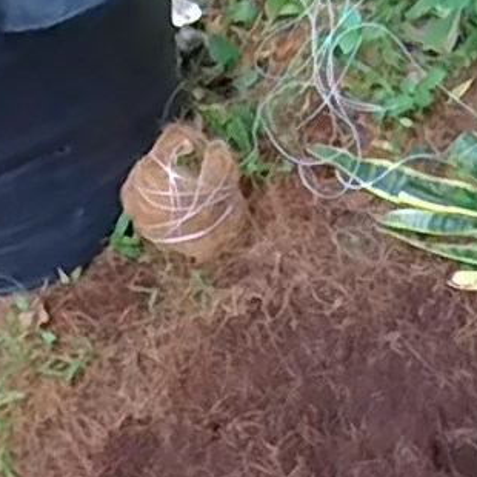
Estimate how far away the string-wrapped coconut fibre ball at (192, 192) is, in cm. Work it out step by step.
Endpoints: (138, 160), (236, 238)
True span: about 10.4 cm
Span in pixels = sqrt((236 - 138)^2 + (238 - 160)^2) = 125 px
Focal length: about 860 px
Distance = focal length * true span / span in pixels = 860 * 10.4 / 125 = 71.6 cm
